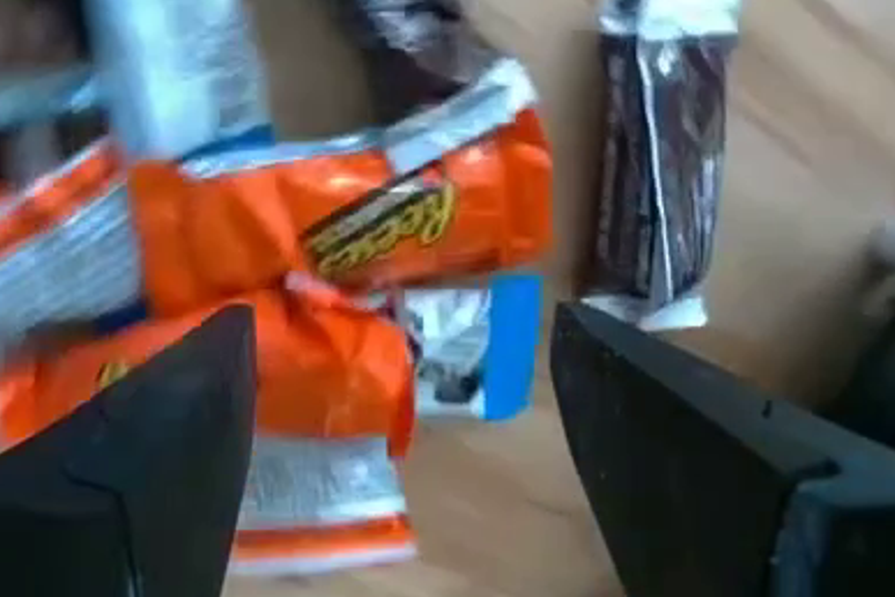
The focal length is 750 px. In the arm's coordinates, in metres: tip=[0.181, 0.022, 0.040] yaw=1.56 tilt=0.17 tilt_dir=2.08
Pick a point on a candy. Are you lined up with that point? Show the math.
Candy: pixel (285, 253)
Spot straight below the gripper: (372, 251)
Error right in the image ~ -0.017 m
Error up in the image ~ 0.002 m
Image right, in the arm's axes = (cos(yaw), sin(yaw)) = (cos(1.56), sin(1.56)) = (0.011, 1.000)
Image up, in the arm's axes = (-sin(yaw), cos(yaw)) = (-1.000, 0.011)
Move = error right * image right + error up * image up = -0.017 * (0.011, 1.000) + 0.002 * (-1.000, 0.011) = (-0.002, -0.017) m
Goal = tip + move = (0.181, 0.022) + (-0.002, -0.017) = (0.179, 0.005) m
Length of the move = sqrt((-0.002)**2 + (-0.017)**2) = 0.017 m
Lined up (within 0.02 m)? 0.017 < 0.02, so yes
